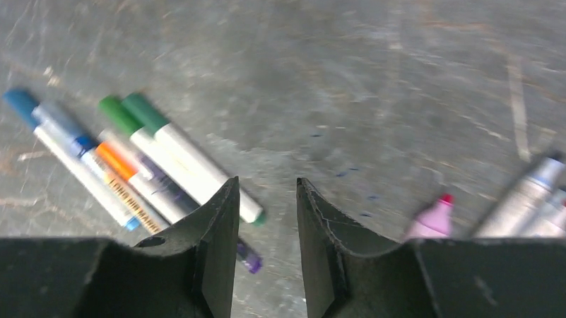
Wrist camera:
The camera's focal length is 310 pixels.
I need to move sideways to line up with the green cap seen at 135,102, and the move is 8.9 centimeters to the left.
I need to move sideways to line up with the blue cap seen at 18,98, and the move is 16.6 centimeters to the left.
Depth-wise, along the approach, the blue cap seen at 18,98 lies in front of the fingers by 7.1 centimeters.
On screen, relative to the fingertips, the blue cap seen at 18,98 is higher.
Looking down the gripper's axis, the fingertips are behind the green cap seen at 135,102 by 7.1 centimeters.
